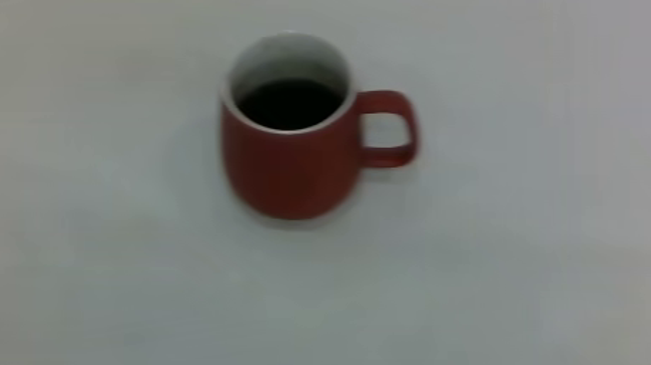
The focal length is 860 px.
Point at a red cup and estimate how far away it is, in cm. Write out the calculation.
Pixel: (296, 144)
Edge pixels: (257, 41), (349, 192)
Size in pixels = sqrt((349 - 257)^2 + (192 - 41)^2) = 177 px
Real size: about 10.7 cm
Depth = focal length * real size / size in pixels = 860 * 10.7 / 177 = 52.0 cm
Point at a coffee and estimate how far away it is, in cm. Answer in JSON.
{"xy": [292, 101], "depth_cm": 54.7}
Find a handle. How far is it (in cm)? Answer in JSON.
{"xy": [391, 131], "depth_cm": 59.4}
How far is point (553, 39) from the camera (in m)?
0.634
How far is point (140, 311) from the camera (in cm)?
53.2
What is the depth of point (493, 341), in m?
0.514
